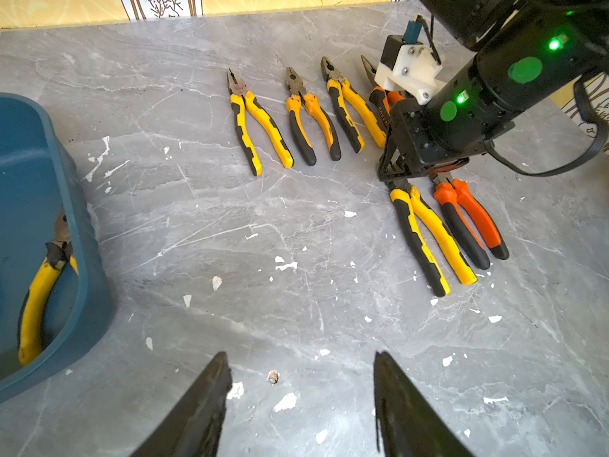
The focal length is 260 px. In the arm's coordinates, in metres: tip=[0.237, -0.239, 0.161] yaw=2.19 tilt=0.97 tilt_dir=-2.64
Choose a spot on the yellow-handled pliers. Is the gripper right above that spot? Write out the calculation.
Yellow-handled pliers: pixel (415, 237)
Spot straight below the gripper: (271, 366)
Error right in the image: about 0.156 m
Error up in the image: about 0.121 m
Image right, in the arm's axes = (cos(yaw), sin(yaw)) = (cos(2.19), sin(2.19)) = (-0.580, 0.814)
Image up, in the arm's axes = (-sin(yaw), cos(yaw)) = (-0.814, -0.580)
Move = error right * image right + error up * image up = 0.156 * (-0.580, 0.814) + 0.121 * (-0.814, -0.580) = (-0.189, 0.057) m
Target = tip + move = (0.237, -0.239) + (-0.189, 0.057) = (0.048, -0.182) m
Length of the move = sqrt((-0.189)^2 + 0.057^2) = 0.197 m
Lined up (within 0.02 m)? 0.197 >= 0.02, so no
